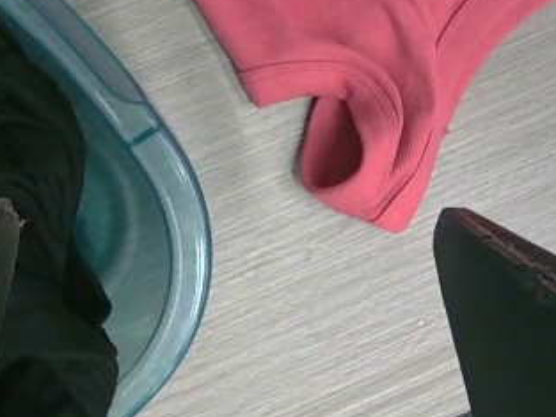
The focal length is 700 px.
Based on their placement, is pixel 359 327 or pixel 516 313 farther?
pixel 359 327

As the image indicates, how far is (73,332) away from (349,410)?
0.619ft

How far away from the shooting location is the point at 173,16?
0.327m

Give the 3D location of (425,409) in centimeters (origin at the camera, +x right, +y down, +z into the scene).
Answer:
(7.8, 10.7, 39.0)

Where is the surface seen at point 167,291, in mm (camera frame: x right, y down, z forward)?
(-42, 31, 267)

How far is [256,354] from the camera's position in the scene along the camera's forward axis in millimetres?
365

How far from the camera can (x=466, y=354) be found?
0.443ft

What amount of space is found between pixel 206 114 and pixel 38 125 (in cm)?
9.8

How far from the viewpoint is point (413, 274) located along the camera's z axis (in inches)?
14.74

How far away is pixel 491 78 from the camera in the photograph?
0.365 m

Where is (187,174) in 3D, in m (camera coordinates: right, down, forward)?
(-0.034, -0.013, 0.260)

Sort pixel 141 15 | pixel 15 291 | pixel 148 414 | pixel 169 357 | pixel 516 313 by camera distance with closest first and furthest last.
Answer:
pixel 516 313, pixel 15 291, pixel 169 357, pixel 141 15, pixel 148 414

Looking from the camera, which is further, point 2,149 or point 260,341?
point 260,341

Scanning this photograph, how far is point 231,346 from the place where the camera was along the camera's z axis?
0.362 metres

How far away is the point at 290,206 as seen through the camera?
0.355m

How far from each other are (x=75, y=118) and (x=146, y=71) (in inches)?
2.47

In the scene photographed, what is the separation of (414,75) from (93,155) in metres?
0.155

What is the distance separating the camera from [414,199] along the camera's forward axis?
347 millimetres

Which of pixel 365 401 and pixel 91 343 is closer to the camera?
pixel 91 343

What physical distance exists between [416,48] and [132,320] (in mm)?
179

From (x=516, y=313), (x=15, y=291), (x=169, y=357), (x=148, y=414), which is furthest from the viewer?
(x=148, y=414)

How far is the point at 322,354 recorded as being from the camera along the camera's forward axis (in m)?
0.372

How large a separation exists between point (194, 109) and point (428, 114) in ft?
0.369
